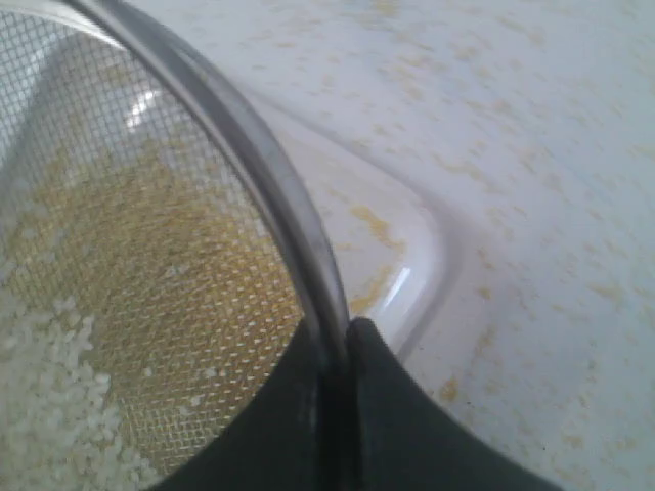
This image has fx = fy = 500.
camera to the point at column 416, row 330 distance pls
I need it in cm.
Approx. 20.8cm
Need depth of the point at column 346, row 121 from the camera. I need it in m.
Approx. 0.203m
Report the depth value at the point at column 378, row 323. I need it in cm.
Approx. 20.9cm
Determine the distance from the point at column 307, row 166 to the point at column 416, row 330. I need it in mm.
Approx. 81mm
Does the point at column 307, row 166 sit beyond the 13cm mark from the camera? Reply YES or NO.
YES
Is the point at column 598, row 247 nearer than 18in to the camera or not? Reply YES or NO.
YES
